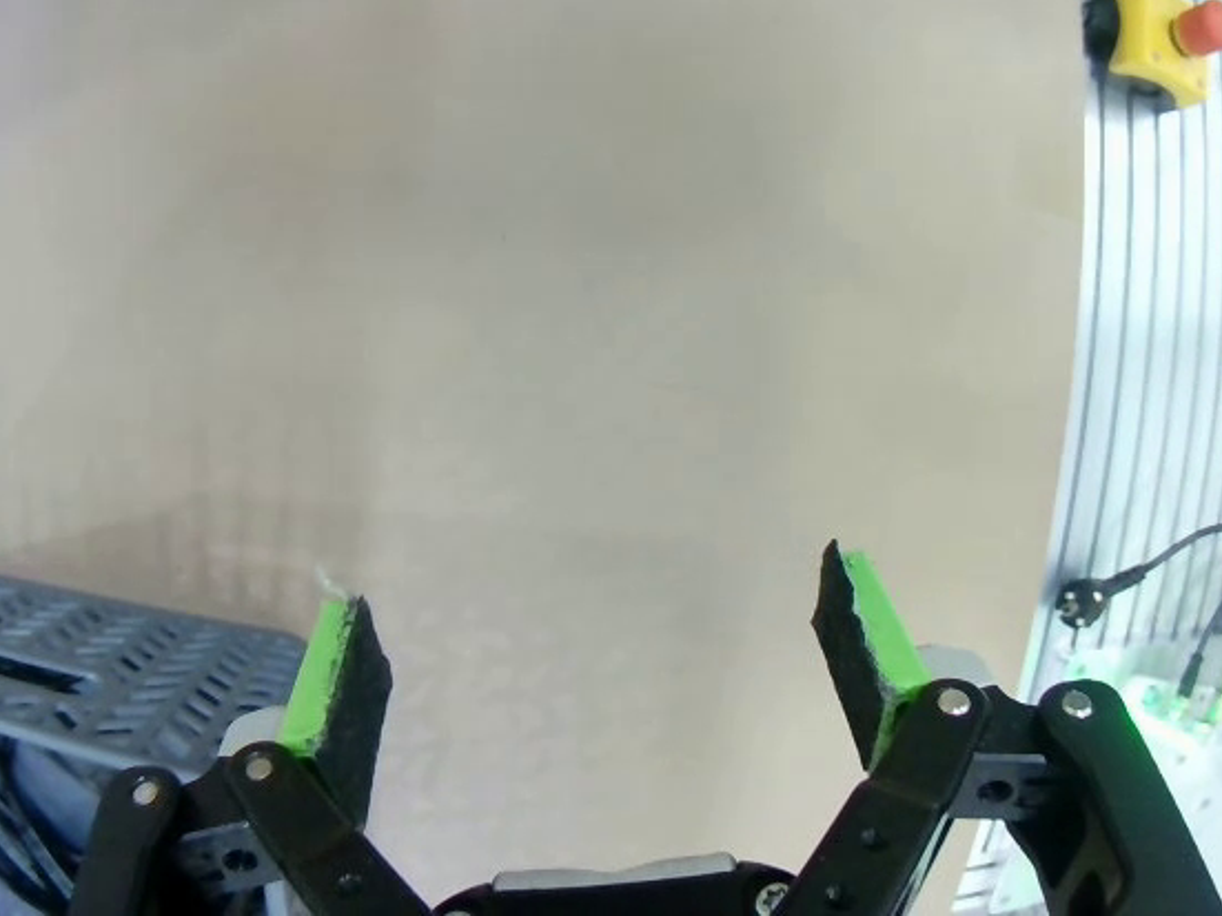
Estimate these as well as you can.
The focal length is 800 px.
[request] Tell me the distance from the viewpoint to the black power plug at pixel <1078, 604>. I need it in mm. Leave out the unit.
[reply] 469
